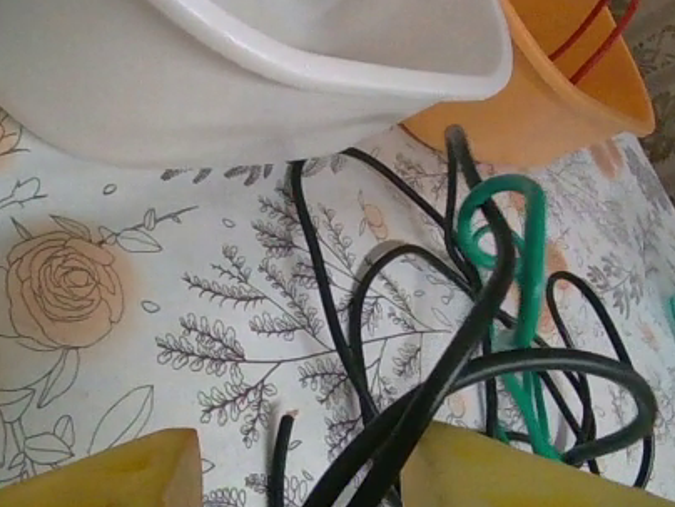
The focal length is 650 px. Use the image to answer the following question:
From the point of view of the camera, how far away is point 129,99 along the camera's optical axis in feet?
0.390

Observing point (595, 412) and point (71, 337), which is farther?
point (595, 412)

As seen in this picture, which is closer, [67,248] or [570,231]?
[67,248]

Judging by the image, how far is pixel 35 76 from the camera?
11.8 centimetres

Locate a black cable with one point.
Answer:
[416, 402]

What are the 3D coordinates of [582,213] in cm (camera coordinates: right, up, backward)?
(14.4, 2.4, -39.5)

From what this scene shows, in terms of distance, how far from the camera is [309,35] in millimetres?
234

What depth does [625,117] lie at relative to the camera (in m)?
0.271

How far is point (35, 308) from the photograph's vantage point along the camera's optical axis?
128mm

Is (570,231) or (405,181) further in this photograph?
(570,231)

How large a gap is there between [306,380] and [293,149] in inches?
2.44

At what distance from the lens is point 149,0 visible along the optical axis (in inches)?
3.69

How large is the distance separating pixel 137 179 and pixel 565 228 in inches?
10.56

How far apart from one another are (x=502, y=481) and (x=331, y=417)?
10.7cm

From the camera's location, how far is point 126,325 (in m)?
0.142

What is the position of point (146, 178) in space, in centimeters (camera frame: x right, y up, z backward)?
(-4.9, 1.9, -16.1)

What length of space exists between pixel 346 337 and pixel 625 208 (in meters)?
0.340

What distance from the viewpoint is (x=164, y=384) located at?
0.144 m
